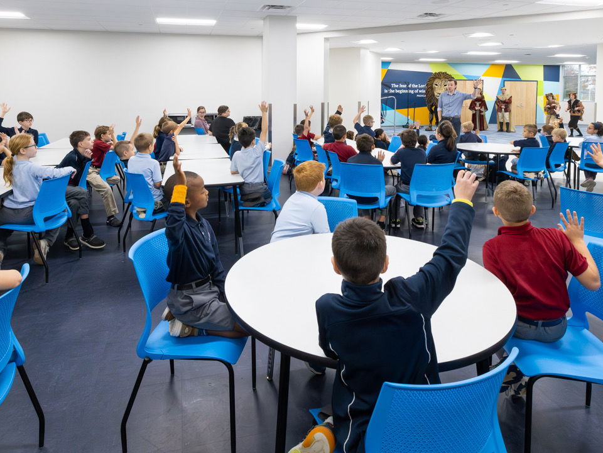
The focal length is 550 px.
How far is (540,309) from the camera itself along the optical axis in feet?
7.07

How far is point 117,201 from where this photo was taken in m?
7.68

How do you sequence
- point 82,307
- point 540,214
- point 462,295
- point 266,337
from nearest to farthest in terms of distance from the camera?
point 266,337, point 462,295, point 82,307, point 540,214

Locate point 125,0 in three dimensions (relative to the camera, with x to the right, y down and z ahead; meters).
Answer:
(-2.63, -3.37, 8.11)

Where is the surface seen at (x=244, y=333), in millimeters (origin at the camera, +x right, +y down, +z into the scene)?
(-238, 443, 2262)

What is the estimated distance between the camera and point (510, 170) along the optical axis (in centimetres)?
826

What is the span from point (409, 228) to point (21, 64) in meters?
10.1

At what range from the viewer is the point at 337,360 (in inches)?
59.1

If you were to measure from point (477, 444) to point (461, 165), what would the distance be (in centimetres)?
629

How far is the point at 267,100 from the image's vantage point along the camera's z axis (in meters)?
10.0

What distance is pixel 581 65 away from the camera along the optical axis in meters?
23.1

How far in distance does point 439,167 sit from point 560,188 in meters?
1.51

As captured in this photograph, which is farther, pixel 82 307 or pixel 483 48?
pixel 483 48

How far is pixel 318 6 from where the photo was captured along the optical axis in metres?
8.66

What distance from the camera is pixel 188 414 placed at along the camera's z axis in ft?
8.08

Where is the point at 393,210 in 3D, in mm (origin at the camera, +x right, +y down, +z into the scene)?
(1037, -180, 6255)

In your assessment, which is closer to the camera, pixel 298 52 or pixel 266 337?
pixel 266 337

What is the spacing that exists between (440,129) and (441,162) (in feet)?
1.28

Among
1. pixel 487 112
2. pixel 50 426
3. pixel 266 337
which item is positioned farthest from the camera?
pixel 487 112

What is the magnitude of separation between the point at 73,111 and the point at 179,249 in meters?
11.3

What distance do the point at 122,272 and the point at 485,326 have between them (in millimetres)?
3519

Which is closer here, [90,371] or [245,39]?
[90,371]

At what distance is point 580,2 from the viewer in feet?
29.0
